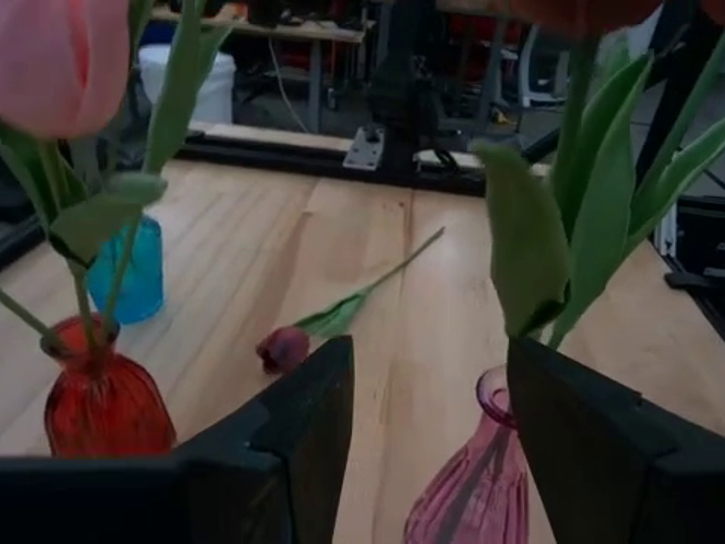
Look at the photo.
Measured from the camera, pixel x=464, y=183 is 732 millimetres away.
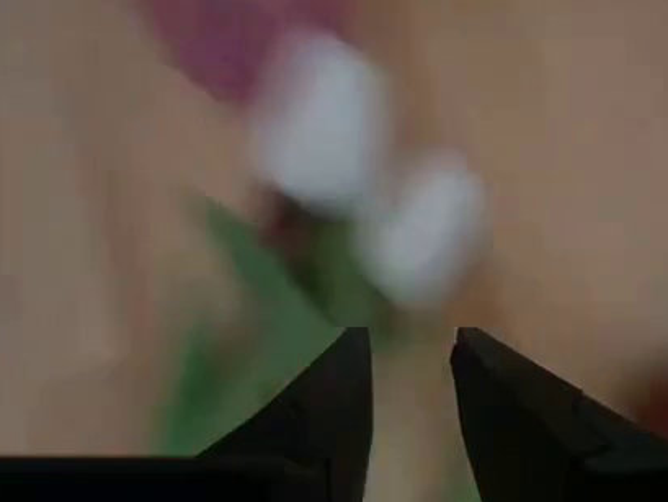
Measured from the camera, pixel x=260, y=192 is 199 millimetres away.
